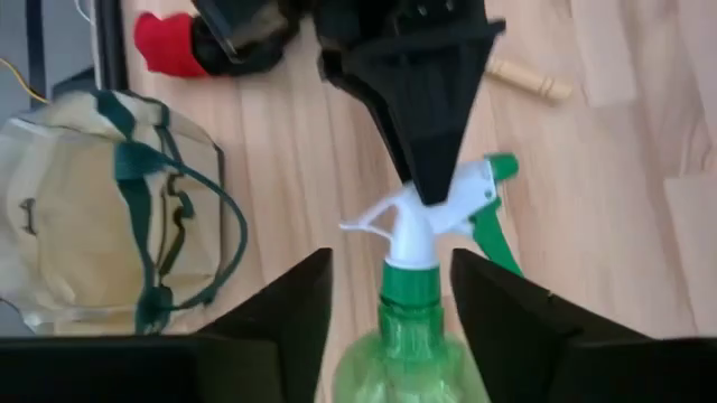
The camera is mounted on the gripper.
Q1. How far is the fingertip position from the bag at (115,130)?
A1. 23.3 centimetres.

Q2. Along the approach axis only, how far from the fingertips to the green spray bottle?
A2. 3.4 centimetres.

Q3. Gripper aimed at the green spray bottle, within 3 centimetres? True or false?
A3. False.

